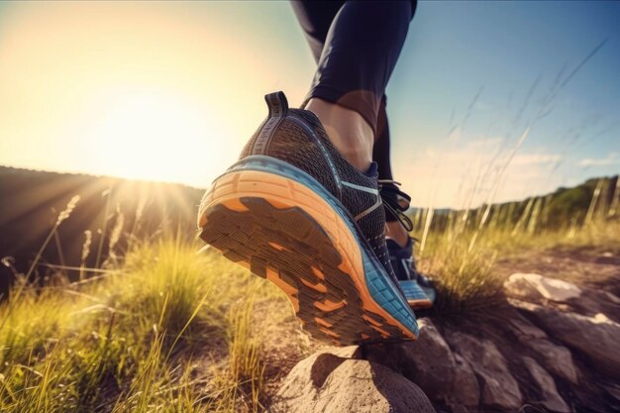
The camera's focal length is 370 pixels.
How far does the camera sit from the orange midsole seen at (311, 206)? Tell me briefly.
0.312 m from the camera.
